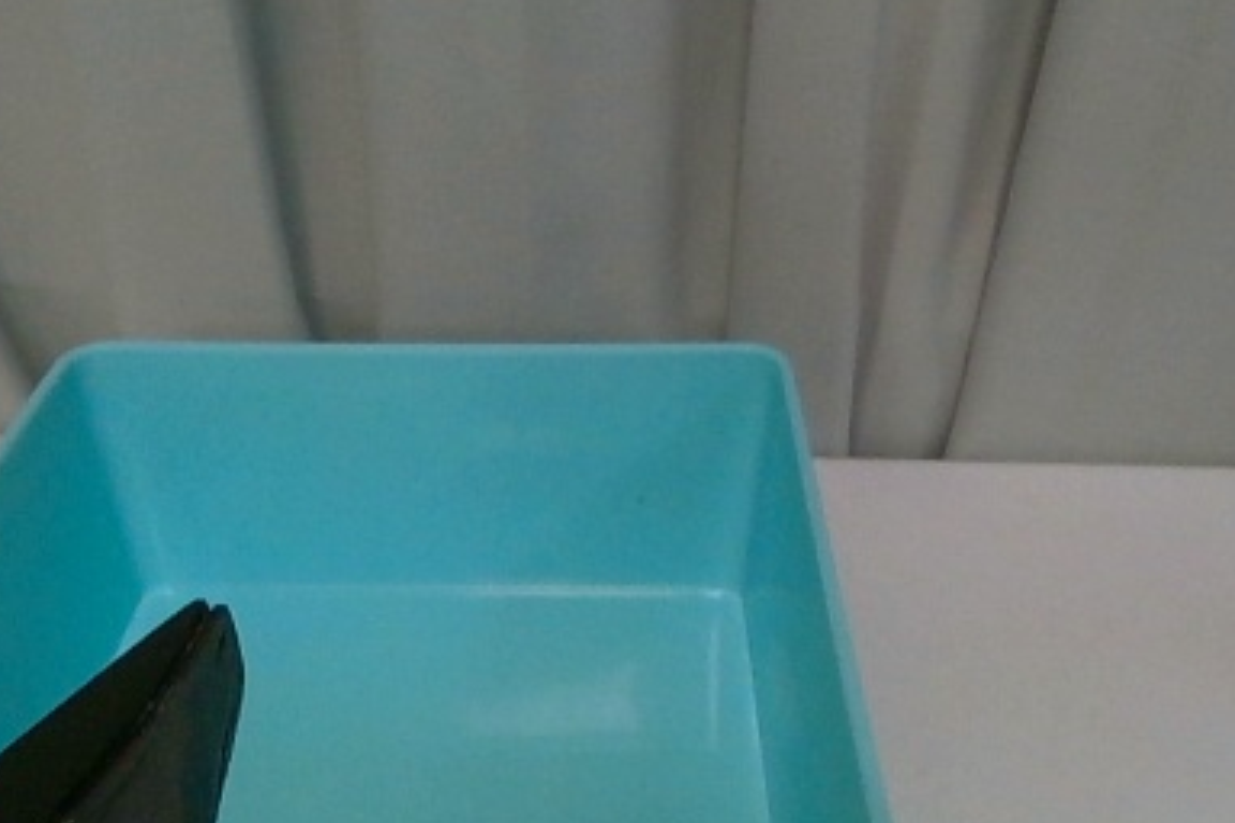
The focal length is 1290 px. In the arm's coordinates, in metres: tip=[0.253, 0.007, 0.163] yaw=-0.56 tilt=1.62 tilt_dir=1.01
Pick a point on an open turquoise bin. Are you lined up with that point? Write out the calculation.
Open turquoise bin: at (857, 808)
Spot straight below the gripper: below the picture
Error right in the picture ≈ 0.044 m
Error up in the picture ≈ 0.109 m
Picture right, in the arm's axes = (cos(yaw), sin(yaw)) = (cos(-0.56), sin(-0.56)) = (0.847, -0.531)
Picture up, in the arm's axes = (-sin(yaw), cos(yaw)) = (0.531, 0.847)
Move = error right × picture right + error up × picture up = 0.044 × (0.847, -0.531) + 0.109 × (0.531, 0.847) = (0.095, 0.069) m
New position = tip + move = (0.253, 0.007) + (0.095, 0.069) = (0.348, 0.076) m
Distance to move = √(0.095² + 0.069²) = 0.117 m
Lined up (within 0.02 m)? 0.117 ≥ 0.02, so no
